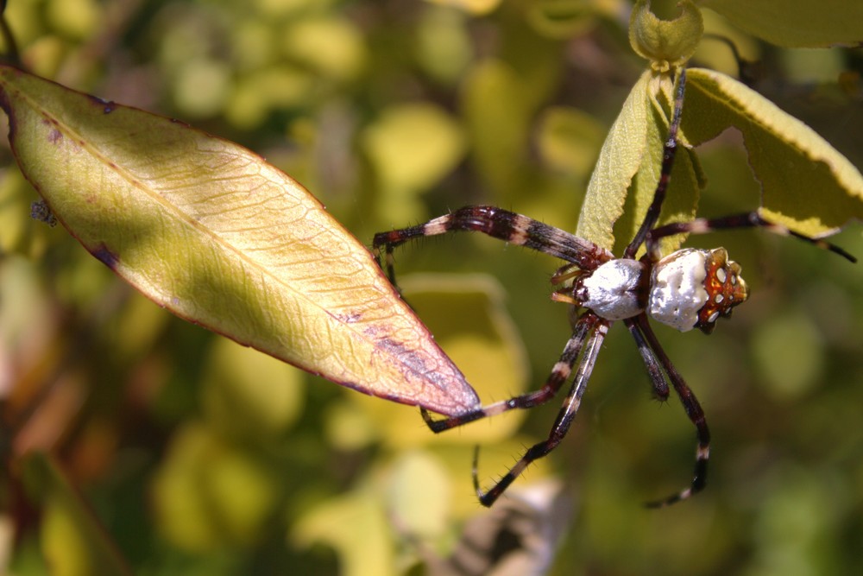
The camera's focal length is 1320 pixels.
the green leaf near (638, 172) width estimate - 8 mm
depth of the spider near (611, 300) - 121 mm
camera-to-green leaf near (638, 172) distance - 100 mm
